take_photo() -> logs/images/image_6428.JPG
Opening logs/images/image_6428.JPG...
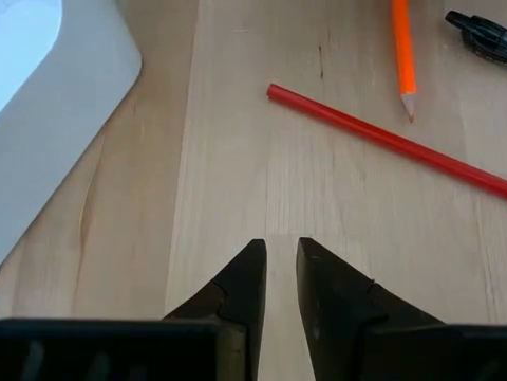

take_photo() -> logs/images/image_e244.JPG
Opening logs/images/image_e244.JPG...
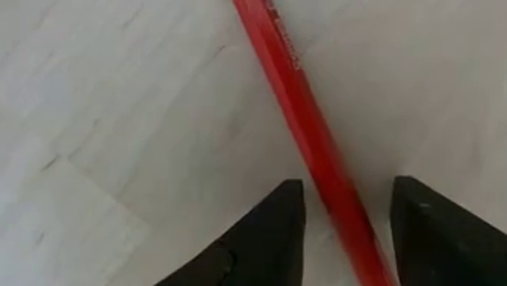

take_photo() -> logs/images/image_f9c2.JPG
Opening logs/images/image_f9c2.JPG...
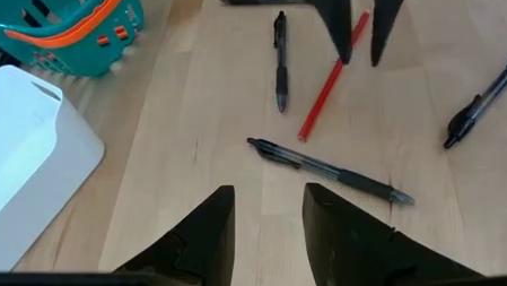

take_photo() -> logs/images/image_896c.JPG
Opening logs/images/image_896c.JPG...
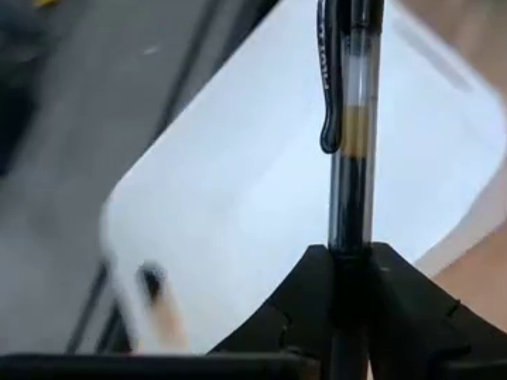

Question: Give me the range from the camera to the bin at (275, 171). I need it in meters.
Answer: 0.31 m

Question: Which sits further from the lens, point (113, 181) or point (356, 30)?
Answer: point (113, 181)

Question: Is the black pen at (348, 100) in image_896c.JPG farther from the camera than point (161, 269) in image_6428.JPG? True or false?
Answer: false

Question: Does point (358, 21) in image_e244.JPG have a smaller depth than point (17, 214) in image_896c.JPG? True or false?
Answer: true

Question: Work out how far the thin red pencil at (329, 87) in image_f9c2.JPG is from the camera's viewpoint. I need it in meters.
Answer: 0.34 m

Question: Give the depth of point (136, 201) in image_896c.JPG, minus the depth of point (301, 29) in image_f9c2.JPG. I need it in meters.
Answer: -0.12 m

